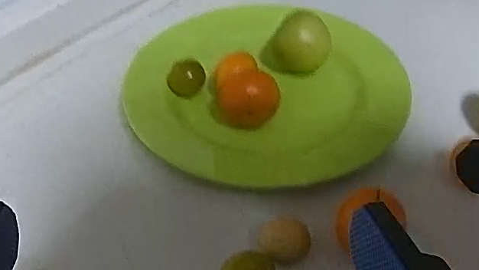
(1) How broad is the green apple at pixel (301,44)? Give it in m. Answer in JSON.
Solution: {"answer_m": 0.049}
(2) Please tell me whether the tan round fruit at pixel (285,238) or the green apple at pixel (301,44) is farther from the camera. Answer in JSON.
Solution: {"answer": "green apple"}
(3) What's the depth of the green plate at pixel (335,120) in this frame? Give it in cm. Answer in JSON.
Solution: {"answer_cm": 32.9}
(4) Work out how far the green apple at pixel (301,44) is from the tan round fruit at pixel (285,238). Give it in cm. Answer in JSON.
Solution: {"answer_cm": 16.5}
